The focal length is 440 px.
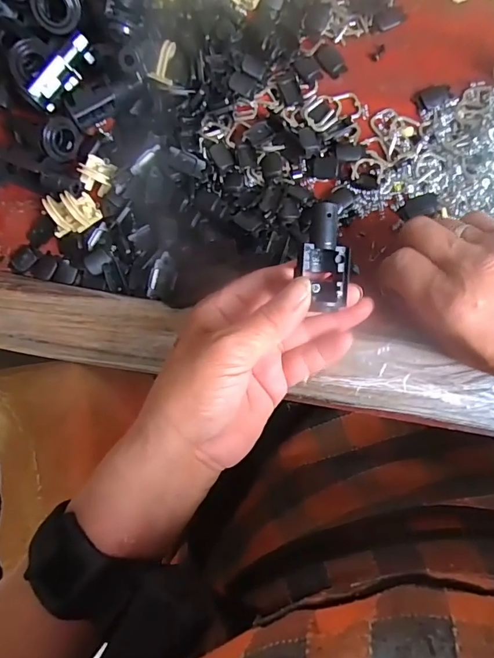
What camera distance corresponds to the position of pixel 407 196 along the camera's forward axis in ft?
0.91

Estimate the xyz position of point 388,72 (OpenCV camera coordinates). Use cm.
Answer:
(9.4, -17.1, 29.5)

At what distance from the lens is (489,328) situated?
20.6 centimetres

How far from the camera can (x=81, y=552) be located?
0.20m

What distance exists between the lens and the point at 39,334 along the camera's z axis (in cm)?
27.9

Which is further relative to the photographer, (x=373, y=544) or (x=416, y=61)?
(x=416, y=61)

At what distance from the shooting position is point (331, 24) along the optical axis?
29.8 cm

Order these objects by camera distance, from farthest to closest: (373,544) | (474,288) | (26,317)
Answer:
(26,317), (373,544), (474,288)

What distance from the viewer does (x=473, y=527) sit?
0.24 m

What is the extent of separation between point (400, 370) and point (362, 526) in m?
0.09

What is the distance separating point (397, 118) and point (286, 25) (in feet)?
0.33

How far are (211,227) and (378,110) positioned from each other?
5.35 inches

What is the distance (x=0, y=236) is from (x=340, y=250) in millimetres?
235

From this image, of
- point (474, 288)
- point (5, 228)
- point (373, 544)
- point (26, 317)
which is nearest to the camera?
point (474, 288)

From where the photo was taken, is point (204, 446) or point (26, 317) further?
point (26, 317)

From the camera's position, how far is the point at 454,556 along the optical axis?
0.744ft

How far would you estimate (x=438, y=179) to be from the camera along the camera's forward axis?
27.5 centimetres

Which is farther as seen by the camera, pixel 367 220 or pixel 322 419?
pixel 322 419

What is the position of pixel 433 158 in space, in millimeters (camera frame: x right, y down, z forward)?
(117, -107, 276)

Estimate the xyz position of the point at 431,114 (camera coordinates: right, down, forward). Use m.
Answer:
(0.118, -0.138, 0.285)

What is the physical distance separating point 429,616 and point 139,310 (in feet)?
0.69

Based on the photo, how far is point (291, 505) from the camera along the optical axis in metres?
0.29

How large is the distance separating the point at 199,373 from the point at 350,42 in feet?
0.83
